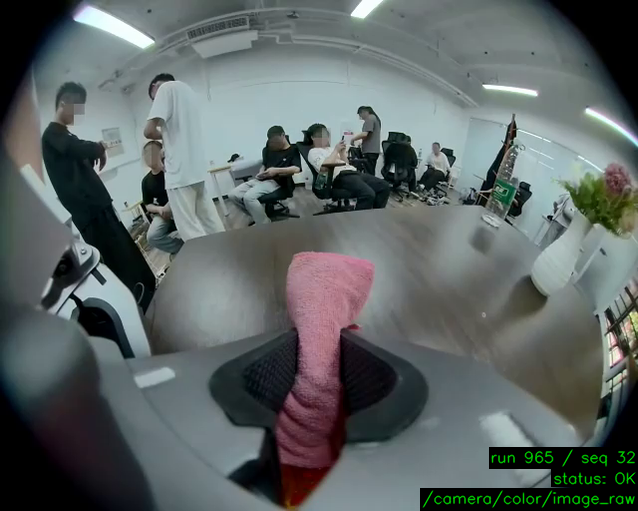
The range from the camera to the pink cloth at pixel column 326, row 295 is 10.6 cm.
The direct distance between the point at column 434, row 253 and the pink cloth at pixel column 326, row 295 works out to 27.4 cm.
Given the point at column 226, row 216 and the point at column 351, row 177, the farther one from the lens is the point at column 226, row 216.
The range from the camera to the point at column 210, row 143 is 200.4 cm.
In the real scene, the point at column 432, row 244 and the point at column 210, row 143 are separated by 350.7 cm, point to point.
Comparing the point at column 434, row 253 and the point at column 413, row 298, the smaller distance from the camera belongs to the point at column 413, row 298.
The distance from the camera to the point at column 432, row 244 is 27.8 cm.
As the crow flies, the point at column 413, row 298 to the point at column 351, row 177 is 137.5 cm.
